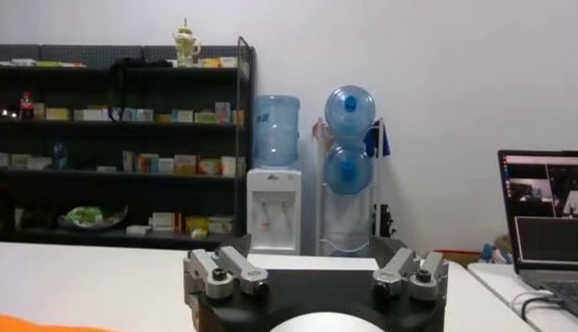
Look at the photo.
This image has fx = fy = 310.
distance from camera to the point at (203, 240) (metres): 1.8
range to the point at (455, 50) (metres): 1.9
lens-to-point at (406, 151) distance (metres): 2.0
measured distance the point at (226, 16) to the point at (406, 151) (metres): 1.5
